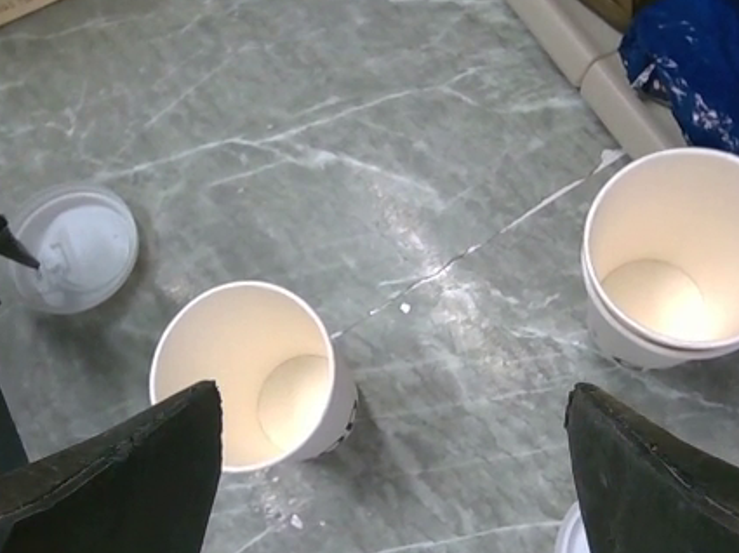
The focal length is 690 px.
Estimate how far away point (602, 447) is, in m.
0.121
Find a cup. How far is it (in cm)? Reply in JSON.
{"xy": [692, 235], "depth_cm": 34.1}
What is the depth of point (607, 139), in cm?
43.5
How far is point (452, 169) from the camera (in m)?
0.446
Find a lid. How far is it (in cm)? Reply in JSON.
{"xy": [79, 230], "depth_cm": 47.3}
